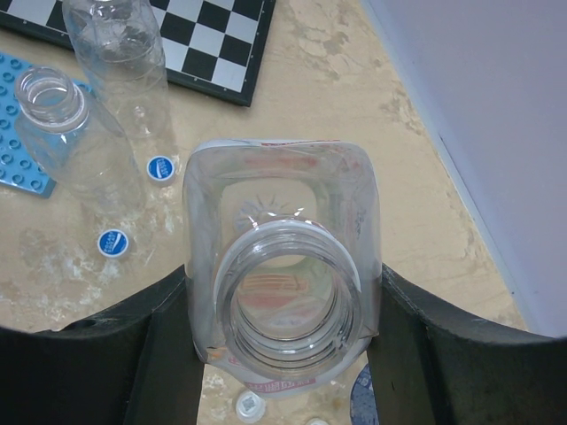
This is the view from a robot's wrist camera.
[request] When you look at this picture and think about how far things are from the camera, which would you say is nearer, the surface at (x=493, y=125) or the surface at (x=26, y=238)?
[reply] The surface at (x=26, y=238).
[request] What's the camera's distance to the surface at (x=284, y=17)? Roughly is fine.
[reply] About 48 cm.
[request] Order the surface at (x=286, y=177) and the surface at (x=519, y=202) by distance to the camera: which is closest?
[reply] The surface at (x=286, y=177).
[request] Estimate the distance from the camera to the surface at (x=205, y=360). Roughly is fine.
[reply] About 11 cm.
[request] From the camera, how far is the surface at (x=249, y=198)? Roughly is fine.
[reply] About 11 cm.
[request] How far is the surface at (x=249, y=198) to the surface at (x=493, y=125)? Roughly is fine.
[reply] About 47 cm.
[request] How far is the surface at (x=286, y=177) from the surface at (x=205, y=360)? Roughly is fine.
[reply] About 6 cm.
